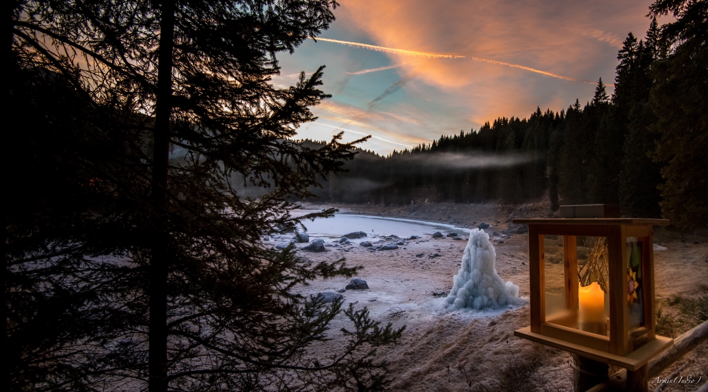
How far is the lantern roof seen at (592,221) away from the wooden lantern seen at (593,285)? [millimeters] about 181 millimeters
What's the lit candle's width? [millimeters] about 56 millimeters
what is distance of the lantern roof to the camera
[millimeters] about 745 millimeters
How much does the lantern roof measure along its longest side? [millimeters] about 324 millimeters
Which is bigger in real life, the wooden post seen at (536,278) or the lit candle? the wooden post
Would the wooden lantern go between two walls 800 millimeters apart? Reply YES or NO. YES
What width must the gripper clear to close on the wooden post seen at (536,278)? [millimeters] about 29 millimeters
